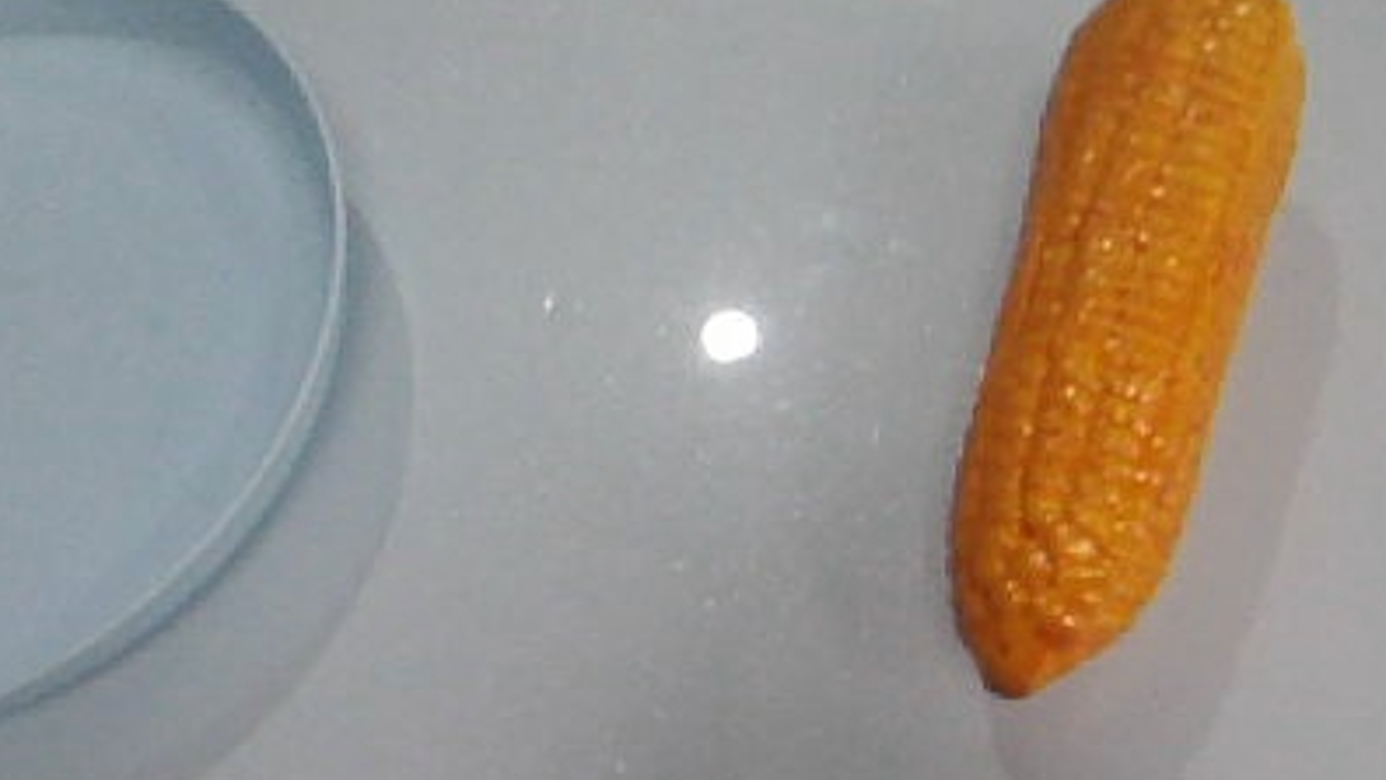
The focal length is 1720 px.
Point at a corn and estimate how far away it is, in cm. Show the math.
Position in the image: (1167, 131)
Edge pixels: (1005, 304), (1224, 367)
Apparent size = √((1224 − 1005)² + (367 − 304)²) = 228 px
True size ≈ 3.8 cm
Distance from the camera = focal length × true size / apparent size = 1720 × 3.8 / 228 = 28.7 cm
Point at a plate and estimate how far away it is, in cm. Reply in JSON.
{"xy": [26, 218], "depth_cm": 37.0}
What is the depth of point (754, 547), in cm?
32.0
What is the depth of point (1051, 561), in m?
0.275
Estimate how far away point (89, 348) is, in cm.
35.5
